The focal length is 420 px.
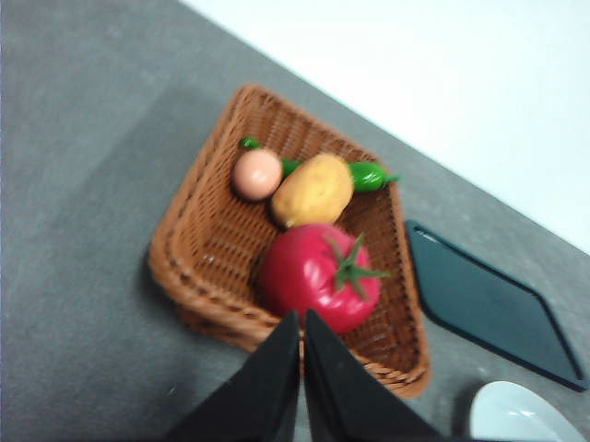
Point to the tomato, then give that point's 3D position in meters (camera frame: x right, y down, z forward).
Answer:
[320,277], at (0.012, 0.036, 0.268)

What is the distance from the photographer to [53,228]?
10.63 inches

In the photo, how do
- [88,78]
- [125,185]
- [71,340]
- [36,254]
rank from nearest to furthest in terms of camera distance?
[71,340], [36,254], [125,185], [88,78]

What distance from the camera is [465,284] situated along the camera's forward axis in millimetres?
525

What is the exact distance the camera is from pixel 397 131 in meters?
0.782

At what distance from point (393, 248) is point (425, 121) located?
0.467 meters

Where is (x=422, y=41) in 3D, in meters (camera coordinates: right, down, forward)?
(0.195, -0.291, 0.680)

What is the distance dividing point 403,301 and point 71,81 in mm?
348

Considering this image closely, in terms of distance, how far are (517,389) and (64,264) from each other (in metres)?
0.409

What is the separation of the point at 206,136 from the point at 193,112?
3.9 cm

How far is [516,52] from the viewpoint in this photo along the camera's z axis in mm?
688

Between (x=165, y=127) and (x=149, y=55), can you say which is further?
(x=149, y=55)

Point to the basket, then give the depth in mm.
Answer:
[198, 235], 300 mm

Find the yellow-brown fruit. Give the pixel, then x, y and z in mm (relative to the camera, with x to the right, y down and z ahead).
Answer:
[312, 189], at (9, -27, 348)

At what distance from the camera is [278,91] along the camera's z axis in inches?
24.87

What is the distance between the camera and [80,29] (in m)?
0.449

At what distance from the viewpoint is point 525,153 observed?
80.8cm

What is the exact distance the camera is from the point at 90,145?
0.338 metres

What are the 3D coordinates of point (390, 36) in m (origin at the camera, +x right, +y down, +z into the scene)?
(0.142, -0.297, 0.674)

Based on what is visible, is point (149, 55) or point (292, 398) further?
point (149, 55)
